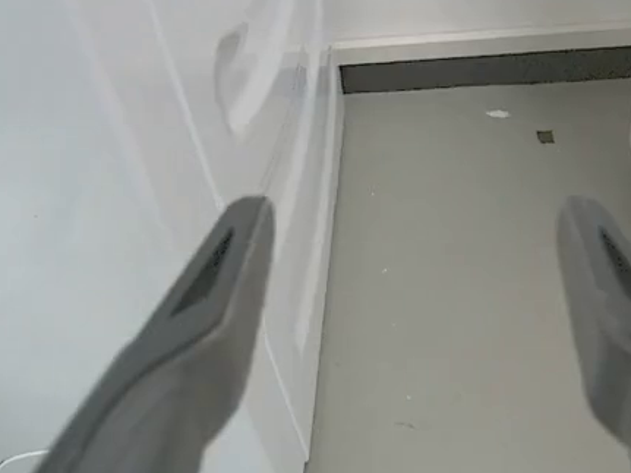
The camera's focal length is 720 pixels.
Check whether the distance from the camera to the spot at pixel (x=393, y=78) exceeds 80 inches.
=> no
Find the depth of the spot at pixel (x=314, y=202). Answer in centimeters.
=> 60.1 centimeters
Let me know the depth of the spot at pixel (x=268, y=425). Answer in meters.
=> 0.424 meters
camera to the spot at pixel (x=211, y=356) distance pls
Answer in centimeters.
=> 8.6 centimeters
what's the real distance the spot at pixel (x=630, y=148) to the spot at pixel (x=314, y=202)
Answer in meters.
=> 0.350 meters
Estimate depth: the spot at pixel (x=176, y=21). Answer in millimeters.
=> 300 millimeters
